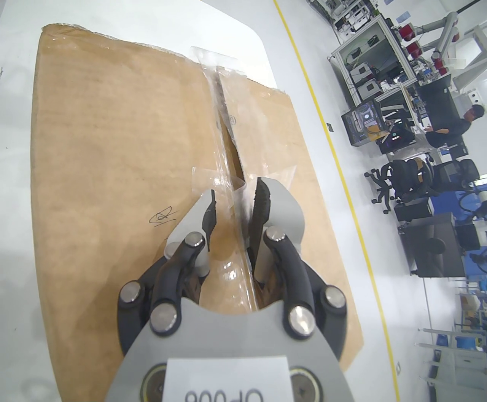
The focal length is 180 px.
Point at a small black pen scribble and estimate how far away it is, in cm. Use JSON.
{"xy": [161, 218], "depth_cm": 11.1}
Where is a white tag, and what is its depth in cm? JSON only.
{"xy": [251, 378], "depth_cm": 4.4}
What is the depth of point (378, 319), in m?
1.766
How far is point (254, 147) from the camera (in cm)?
17.2
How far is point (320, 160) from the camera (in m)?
1.839
